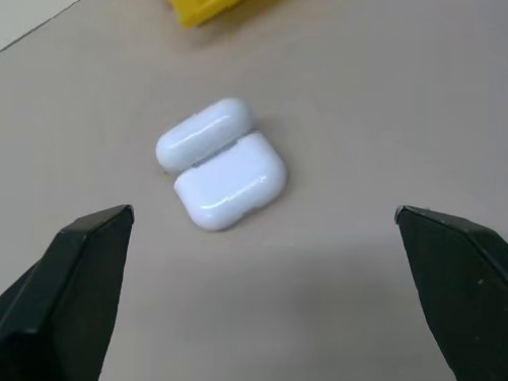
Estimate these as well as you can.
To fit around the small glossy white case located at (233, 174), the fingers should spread 46 mm.
